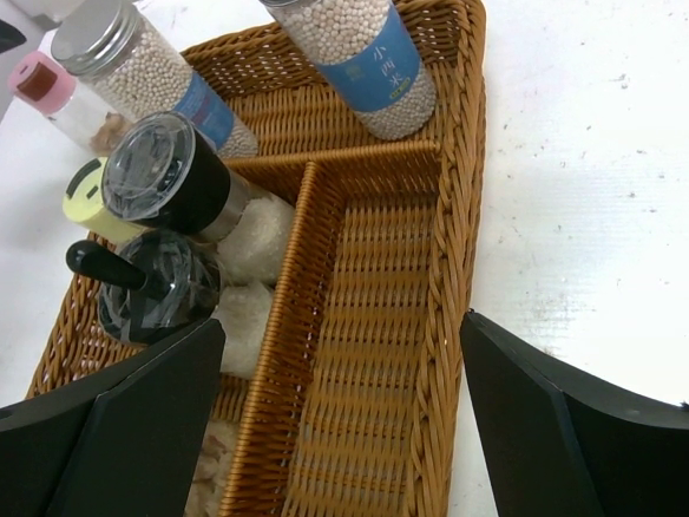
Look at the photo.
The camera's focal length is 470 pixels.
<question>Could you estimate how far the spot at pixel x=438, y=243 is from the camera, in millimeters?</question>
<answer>240</answer>
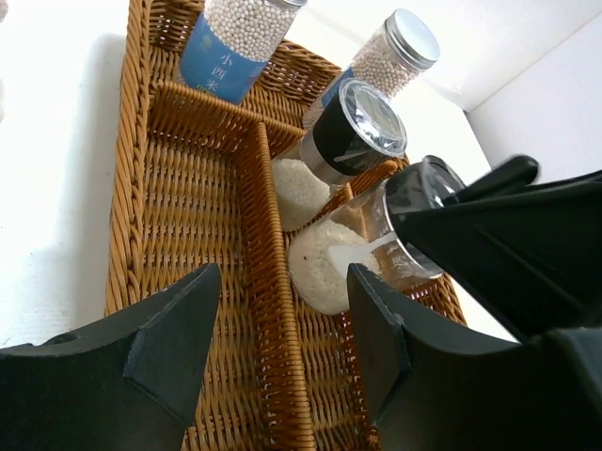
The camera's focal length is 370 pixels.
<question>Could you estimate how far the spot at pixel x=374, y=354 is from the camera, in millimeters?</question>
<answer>99</answer>
